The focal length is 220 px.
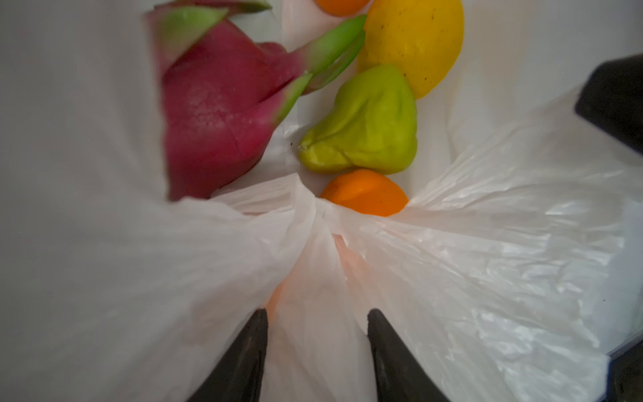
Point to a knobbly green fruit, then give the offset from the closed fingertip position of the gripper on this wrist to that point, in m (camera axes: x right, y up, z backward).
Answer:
[365,128], offset (0.029, 0.089, -0.043)

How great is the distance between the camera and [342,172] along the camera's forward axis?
166 mm

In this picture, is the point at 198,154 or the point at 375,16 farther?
the point at 375,16

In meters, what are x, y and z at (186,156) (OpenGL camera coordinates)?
(-0.061, 0.017, -0.103)

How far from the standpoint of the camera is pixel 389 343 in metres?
0.073

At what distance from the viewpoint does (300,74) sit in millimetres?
136

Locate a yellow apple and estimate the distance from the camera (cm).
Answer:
[417, 42], 14.9 cm

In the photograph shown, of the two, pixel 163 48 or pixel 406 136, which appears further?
pixel 406 136

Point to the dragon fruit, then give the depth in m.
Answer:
[215, 115], 0.103 m

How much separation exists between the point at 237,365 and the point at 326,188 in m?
0.113

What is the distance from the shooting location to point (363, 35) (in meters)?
0.164

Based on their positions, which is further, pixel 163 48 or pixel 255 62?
pixel 255 62

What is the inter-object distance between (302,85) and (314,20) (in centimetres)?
10.2

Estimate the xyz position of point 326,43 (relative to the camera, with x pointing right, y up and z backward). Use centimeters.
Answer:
(0.5, 9.0, -14.3)

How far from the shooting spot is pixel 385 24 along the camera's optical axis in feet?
0.507

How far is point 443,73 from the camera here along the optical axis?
0.168 meters

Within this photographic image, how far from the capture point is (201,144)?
103 millimetres

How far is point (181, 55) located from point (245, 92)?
0.093ft

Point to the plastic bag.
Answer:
[487,260]

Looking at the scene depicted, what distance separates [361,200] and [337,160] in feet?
0.111

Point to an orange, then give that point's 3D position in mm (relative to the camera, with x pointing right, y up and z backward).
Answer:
(365, 194), at (29, 0, -141)

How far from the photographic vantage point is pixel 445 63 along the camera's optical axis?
0.161 m
